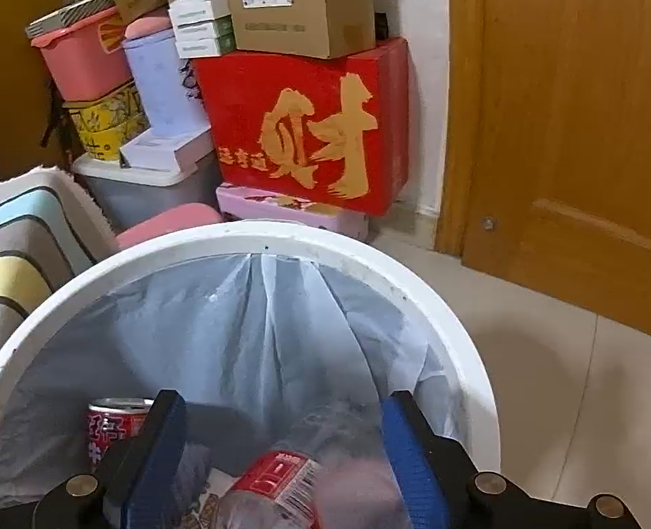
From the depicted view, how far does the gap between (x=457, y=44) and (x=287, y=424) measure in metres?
0.655

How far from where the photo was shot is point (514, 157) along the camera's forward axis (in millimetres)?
711

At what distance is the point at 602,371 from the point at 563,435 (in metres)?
0.179

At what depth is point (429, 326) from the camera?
0.176 m

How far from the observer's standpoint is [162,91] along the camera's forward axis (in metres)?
0.834

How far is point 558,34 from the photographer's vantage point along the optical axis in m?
0.527

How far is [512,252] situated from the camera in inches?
32.86

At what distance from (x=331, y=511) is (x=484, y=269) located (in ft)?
2.691

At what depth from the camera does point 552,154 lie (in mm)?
662

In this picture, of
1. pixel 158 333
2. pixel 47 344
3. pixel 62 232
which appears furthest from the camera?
pixel 62 232

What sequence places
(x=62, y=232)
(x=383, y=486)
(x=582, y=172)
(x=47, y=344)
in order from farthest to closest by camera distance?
(x=582, y=172) > (x=62, y=232) > (x=47, y=344) > (x=383, y=486)

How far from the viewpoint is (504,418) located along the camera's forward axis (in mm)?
665

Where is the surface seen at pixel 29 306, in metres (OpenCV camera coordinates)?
(-0.198, 0.026, 0.238)

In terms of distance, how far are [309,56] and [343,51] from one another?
0.055 m

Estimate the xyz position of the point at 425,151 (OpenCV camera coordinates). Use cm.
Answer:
(20.7, -23.1, 83.9)

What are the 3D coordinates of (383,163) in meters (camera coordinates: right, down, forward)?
(0.104, -0.179, 0.746)

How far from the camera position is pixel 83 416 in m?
0.213

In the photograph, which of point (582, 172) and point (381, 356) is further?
point (582, 172)

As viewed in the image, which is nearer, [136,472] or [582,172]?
[136,472]

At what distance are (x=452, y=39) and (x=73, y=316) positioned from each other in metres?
0.699

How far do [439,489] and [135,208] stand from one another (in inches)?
40.62

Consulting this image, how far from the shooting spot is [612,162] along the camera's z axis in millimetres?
603

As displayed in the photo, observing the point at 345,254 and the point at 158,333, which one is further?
the point at 158,333
